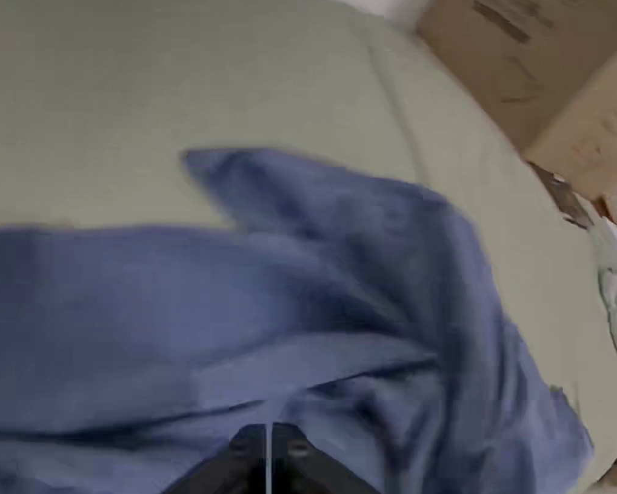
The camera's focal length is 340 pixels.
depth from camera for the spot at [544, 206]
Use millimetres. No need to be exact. about 564 mm
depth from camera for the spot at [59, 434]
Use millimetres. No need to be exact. about 127 mm
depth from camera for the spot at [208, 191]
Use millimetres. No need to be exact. about 259 mm
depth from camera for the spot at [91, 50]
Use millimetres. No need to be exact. about 322 mm
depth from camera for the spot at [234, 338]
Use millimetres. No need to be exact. about 195 mm
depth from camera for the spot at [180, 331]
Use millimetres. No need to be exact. about 183 mm
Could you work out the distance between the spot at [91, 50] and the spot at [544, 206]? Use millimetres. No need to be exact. about 759 mm
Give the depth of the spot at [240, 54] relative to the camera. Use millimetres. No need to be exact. about 415 mm
